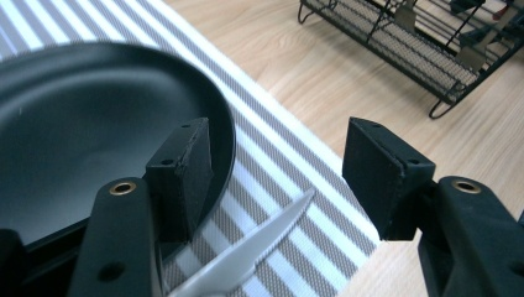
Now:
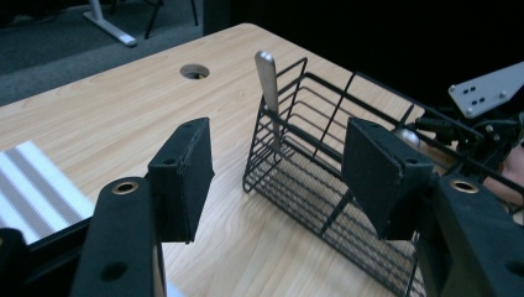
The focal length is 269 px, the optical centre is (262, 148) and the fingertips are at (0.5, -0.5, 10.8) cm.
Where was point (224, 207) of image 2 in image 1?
[279, 29]
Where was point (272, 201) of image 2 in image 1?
[328, 18]
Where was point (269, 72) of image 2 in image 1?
out of view
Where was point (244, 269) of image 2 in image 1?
[292, 67]
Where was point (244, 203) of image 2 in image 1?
[297, 30]
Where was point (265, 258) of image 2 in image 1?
[312, 63]
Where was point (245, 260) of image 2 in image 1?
[294, 62]
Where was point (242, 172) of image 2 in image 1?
[297, 10]
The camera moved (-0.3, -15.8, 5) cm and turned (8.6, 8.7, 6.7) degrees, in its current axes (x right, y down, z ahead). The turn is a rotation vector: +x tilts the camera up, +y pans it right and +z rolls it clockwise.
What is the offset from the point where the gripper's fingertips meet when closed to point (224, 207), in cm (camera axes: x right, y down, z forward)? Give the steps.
Match in image 1: (279, 29)
Lens distortion: small
With the camera's turn undone = (279, 29) rotated by (-8.6, -8.7, -6.7) degrees = (227, 75)
Parallax in y = 75 - 207 = -132 px
Pixels from centre = 75 - 148 = -73 px
Depth = (focal length * move down - pixels from centre * move ahead) / parallax = (269 * (-15.8) - (-73) * 5) / (-132) = (-4250.2 - (-365)) / (-132) = -3885.2 / (-132) = 29.4 cm
Right of the camera = (x - centre x) * depth / focal length = (224 - 262) * 29.4 / 269 = -4.2 cm
Down from the camera = (y - centre y) * depth / focal length = (207 - 148) * 29.4 / 269 = 6.4 cm
From the fingertips = (right, down, depth) - fingertips = (-4.2, 6.4, 29.4) - (0.5, -0.5, 10.8) = (-4.7, 6.9, 18.6) cm
Would closing now pinch that exact spot? no
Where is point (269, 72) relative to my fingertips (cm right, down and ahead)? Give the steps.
Match in image 1: out of view, so can't triangulate
Depth by eye ≈ 17.0 cm
Right of the camera = (x - centre x) * depth / focal length = (269 - 262) * 17.0 / 269 = 0.4 cm
Down from the camera = (y - centre y) * depth / focal length = (72 - 148) * 17.0 / 269 = -4.8 cm
From the fingertips = (right, down, depth) - fingertips = (0.4, -4.8, 17.0) - (0.5, -0.5, 10.8) = (-0.1, -4.3, 6.2) cm
Would closing now pinch that exact spot? no
